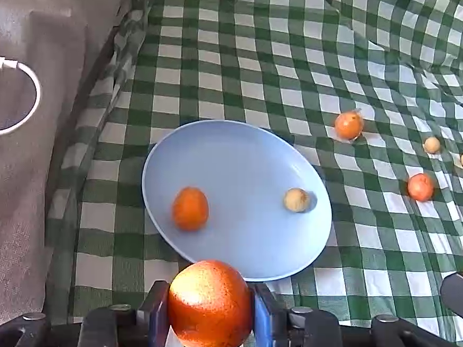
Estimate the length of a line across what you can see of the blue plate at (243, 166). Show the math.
True size ≈ 19.4 cm
Opposite edges: (143, 167), (330, 230)
Size in pixels = √((330 - 143)² + (230 - 167)²) = 197 px
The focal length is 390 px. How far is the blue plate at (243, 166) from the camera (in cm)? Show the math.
Depth = focal length × true size / size in pixels = 390 × 19.4 / 197 = 38.4 cm
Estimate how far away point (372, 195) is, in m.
0.461
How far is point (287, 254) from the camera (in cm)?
37.0
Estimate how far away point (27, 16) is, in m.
0.281
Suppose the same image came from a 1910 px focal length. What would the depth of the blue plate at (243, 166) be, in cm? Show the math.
Depth = focal length × true size / size in pixels = 1910 × 19.4 / 197 = 188.1 cm
